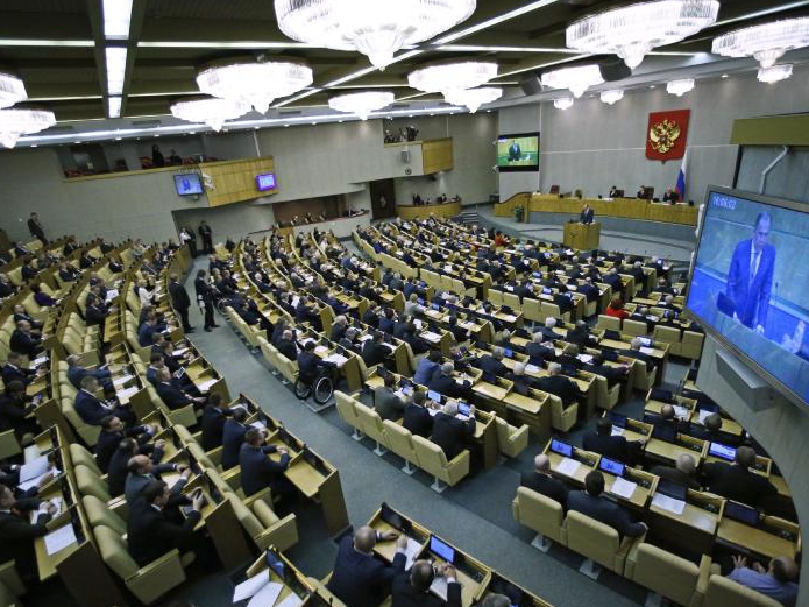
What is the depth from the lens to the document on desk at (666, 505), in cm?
418.4
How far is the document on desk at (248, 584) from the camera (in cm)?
360.4
